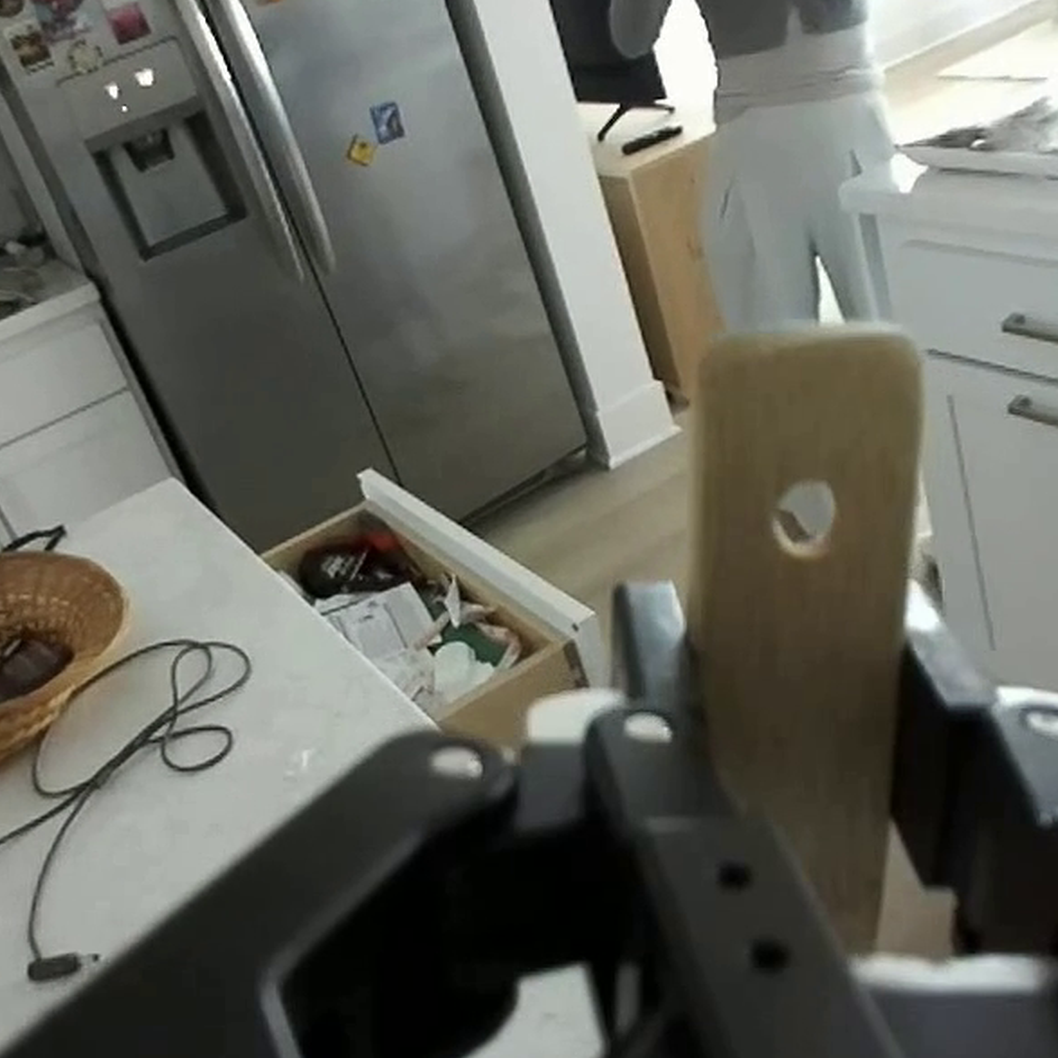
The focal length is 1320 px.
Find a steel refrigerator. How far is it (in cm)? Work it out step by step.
Position in the image: (220, 40)
Edge pixels: (69, 235), (472, 83)
Apparent span = sqrt((472 - 69)^2 + (235 - 83)^2) = 431 px
Real span: about 89.8 cm
Depth = focal length * real span / apparent span = 1320 * 89.8 / 431 = 275.0 cm
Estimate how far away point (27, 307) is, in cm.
262.2
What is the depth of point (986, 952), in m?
0.125
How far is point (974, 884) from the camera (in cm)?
13.2
